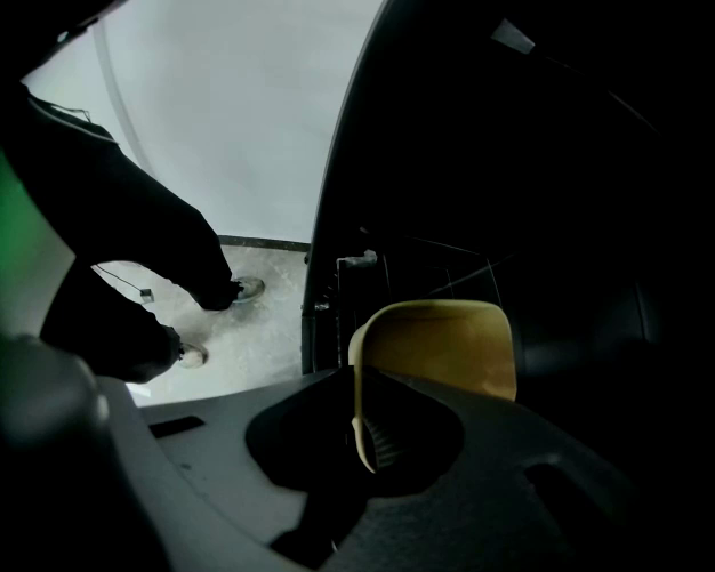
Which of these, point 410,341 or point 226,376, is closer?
point 410,341

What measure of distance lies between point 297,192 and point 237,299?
1.740 ft

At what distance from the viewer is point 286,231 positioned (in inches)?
28.73

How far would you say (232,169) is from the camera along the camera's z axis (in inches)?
15.79

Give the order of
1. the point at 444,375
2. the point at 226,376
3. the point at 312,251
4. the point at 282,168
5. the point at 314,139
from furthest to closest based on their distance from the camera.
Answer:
1. the point at 226,376
2. the point at 282,168
3. the point at 314,139
4. the point at 312,251
5. the point at 444,375

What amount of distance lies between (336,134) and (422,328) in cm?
17.1

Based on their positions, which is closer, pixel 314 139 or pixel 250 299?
pixel 314 139

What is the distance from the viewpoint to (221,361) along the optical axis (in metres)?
0.606

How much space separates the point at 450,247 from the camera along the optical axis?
23.2 centimetres

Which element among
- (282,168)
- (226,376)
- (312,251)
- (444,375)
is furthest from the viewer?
(226,376)

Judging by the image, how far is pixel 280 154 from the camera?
0.393 meters

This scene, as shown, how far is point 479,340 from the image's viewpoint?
148 millimetres

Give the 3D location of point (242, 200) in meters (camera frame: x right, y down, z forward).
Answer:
(-0.424, -0.316, 0.529)

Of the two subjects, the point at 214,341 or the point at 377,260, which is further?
the point at 214,341

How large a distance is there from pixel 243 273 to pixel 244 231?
206 mm

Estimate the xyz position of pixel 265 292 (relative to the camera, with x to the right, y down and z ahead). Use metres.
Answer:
(-0.441, 0.033, 0.770)

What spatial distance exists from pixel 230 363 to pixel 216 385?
0.121 metres

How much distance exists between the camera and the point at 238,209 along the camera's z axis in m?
0.566

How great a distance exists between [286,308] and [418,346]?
74.2 centimetres

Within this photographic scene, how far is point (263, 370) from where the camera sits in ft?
2.146

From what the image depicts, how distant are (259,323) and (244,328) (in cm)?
7.2

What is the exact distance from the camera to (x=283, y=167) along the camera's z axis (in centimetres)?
43.4

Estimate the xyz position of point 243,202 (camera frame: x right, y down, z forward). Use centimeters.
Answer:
(-42.5, -31.1, 53.9)
